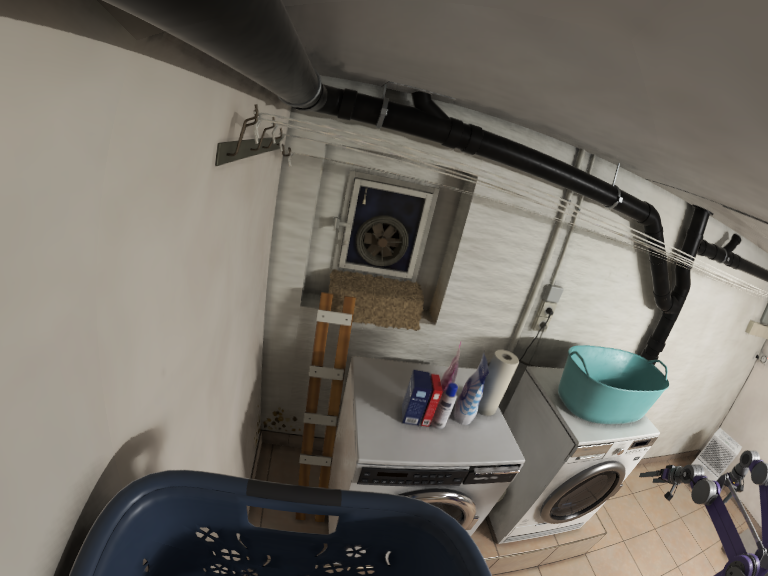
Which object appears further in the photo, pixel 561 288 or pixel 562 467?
pixel 561 288

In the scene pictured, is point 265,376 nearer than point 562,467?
No

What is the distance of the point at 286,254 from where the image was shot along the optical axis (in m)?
1.530

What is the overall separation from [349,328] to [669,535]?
3.031 metres

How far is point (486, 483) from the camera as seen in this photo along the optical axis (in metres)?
1.158

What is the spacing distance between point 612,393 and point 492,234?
0.881m

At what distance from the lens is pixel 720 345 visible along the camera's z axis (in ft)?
6.893

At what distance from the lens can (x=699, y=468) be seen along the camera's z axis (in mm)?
791

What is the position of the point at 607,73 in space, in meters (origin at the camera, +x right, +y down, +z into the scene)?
(0.361, -0.347, 0.443)

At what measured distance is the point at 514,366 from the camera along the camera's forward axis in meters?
1.250

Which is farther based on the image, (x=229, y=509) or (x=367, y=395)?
(x=367, y=395)

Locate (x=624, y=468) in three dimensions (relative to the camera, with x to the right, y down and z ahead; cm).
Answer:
(118.1, 88.6, 137.5)

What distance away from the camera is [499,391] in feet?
4.229

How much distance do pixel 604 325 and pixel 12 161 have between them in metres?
2.349

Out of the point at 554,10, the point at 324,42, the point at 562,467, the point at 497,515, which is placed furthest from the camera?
the point at 497,515

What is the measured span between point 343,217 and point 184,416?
3.875 feet

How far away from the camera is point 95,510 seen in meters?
0.270

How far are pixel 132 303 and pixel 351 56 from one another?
2.687ft

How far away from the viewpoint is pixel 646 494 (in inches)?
88.13

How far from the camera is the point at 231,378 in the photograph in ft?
3.422

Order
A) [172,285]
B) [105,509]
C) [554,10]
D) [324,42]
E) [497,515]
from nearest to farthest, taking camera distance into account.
[105,509] → [554,10] → [172,285] → [324,42] → [497,515]

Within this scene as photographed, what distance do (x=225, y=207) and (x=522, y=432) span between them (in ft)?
5.475

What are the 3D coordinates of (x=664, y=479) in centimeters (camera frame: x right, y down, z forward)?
(99.9, 68.2, 90.8)
